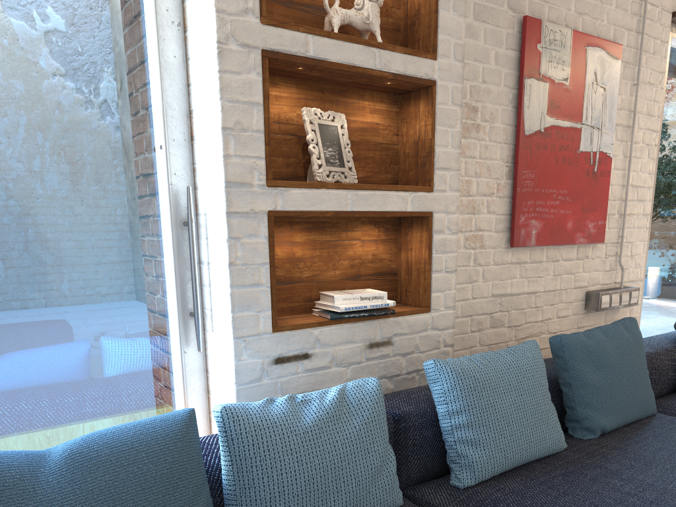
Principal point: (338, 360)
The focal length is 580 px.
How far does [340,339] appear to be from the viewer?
6.45 feet

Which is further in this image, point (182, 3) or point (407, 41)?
point (407, 41)

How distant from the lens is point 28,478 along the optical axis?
1.15 m

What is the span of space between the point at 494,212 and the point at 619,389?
92 centimetres

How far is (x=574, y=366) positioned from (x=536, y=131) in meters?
1.12

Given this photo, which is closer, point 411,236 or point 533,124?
point 411,236

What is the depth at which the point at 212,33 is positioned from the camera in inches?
61.1

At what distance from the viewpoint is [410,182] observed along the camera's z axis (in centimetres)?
215

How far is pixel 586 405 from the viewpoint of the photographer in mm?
2160

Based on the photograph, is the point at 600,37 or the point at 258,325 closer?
the point at 258,325

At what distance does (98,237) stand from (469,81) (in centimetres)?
158

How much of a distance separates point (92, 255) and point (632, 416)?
6.71 feet

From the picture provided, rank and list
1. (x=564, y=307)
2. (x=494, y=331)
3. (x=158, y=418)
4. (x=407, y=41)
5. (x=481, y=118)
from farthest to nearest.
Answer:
(x=564, y=307), (x=494, y=331), (x=481, y=118), (x=407, y=41), (x=158, y=418)

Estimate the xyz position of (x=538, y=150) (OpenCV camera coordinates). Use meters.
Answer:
(0.90, -0.95, 2.59)

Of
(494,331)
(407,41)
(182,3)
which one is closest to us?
(182,3)

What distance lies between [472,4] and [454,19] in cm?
36

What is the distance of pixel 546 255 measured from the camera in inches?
111

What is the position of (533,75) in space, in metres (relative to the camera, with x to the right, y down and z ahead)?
(0.85, -1.23, 2.49)

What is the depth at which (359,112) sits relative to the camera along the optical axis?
6.72 ft

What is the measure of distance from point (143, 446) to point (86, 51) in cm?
114

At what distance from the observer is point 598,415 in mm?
2167

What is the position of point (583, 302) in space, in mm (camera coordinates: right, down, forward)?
(1310, -310, 3075)

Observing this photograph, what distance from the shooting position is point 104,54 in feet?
5.38
